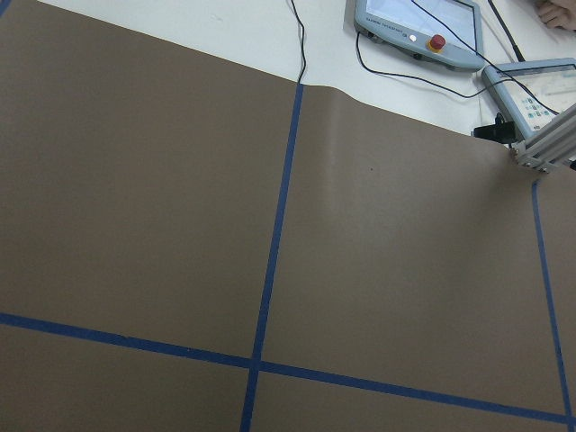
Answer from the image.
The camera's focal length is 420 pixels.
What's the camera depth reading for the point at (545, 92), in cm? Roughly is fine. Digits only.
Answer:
91
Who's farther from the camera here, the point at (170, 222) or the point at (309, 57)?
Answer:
point at (309, 57)
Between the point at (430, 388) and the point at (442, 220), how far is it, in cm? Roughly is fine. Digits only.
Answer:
23
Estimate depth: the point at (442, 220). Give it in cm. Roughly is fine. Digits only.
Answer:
58
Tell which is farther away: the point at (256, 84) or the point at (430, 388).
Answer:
point at (256, 84)
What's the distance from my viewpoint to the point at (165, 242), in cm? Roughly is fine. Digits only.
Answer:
46
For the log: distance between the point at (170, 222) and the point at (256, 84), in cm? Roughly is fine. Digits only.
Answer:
24
